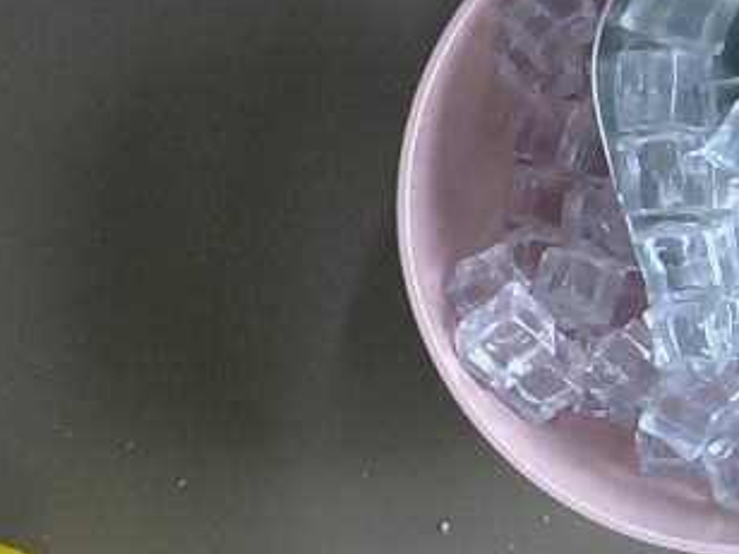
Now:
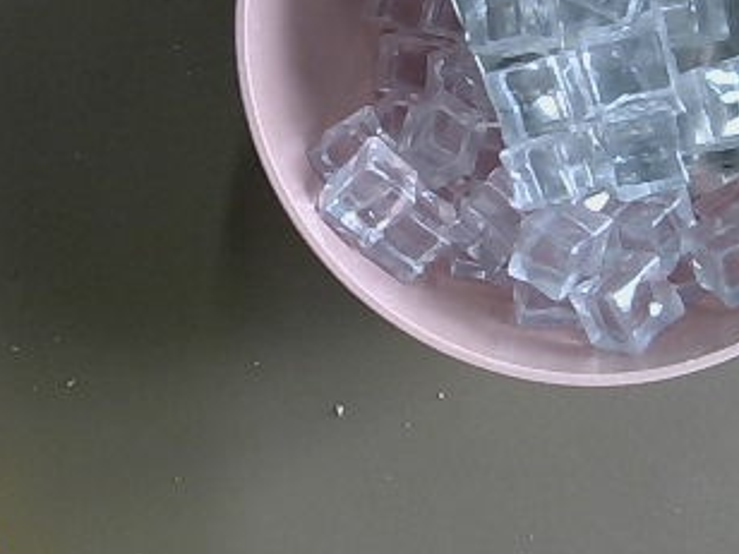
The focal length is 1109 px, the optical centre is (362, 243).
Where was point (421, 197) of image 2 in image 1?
[557, 346]
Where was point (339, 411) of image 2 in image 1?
[443, 527]
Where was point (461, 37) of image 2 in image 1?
[608, 187]
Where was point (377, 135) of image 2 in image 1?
[518, 279]
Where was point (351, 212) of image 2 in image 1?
[486, 353]
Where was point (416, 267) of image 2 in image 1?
[544, 409]
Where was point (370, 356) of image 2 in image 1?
[478, 475]
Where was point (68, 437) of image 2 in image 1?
[175, 535]
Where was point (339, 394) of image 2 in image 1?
[444, 510]
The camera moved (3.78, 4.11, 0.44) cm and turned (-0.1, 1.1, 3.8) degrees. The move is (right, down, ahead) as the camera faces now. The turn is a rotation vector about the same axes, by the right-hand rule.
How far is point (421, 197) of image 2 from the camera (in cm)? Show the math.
Same point in image 1: (557, 346)
Lens distortion: small
Without the rotation = (557, 346) rotated by (0.1, -1.1, -3.8) degrees = (541, 331)
Shift in y = 331 - 197 = 134 px
Pixels from centre = 331 - 243 = 88 px
Depth = (focal length × move down - pixels from centre × move ahead) / shift = (1109 × 4.11 - 88 × 0.44) / 134 = (4557.99 - 38.72) / 134 = 4519.27 / 134 = 33.7 cm
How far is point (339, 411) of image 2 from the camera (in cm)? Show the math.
Same point in image 1: (443, 527)
Lens distortion: small
Without the rotation = (443, 527) rotated by (0.1, -1.1, -3.8) degrees = (440, 519)
Shift in y = 519 - 411 = 108 px
Pixels from centre = 519 - 243 = 276 px
Depth = (focal length × move down - pixels from centre × move ahead) / shift = (1109 × 4.11 - 276 × 0.44) / 108 = (4557.99 - 121.44) / 108 = 4436.55 / 108 = 41.1 cm
